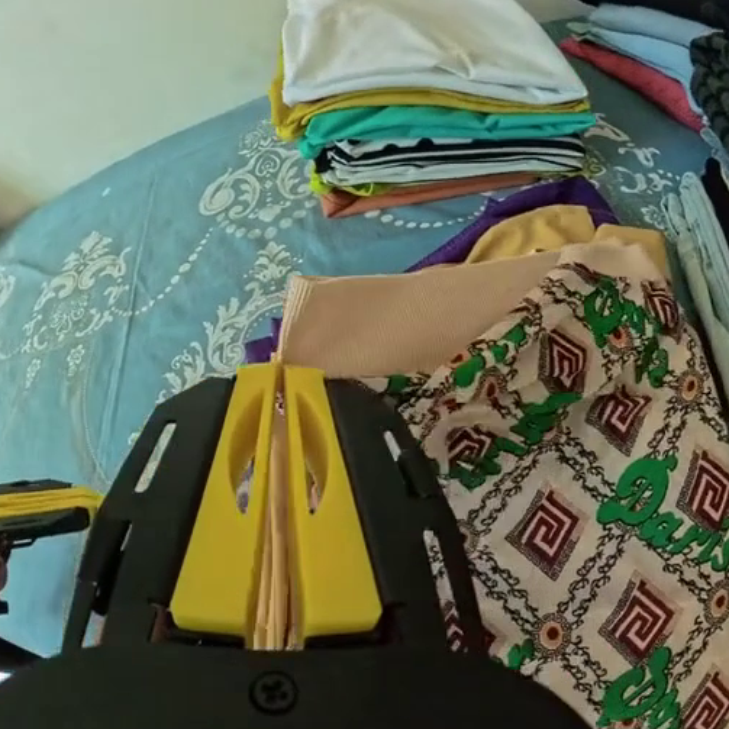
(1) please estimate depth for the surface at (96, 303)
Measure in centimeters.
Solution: The surface at (96, 303) sits about 57.5 centimeters away.
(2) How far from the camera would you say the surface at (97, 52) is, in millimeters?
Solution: The surface at (97, 52) sits about 616 millimeters away.
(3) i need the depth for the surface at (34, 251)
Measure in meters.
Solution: The camera is 0.747 meters from the surface at (34, 251).
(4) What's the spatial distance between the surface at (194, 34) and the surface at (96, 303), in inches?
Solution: About 24.3 inches, straight-line.
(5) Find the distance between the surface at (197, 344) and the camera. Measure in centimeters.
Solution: About 46.8 centimeters.
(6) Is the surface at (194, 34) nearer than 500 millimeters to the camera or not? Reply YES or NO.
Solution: NO
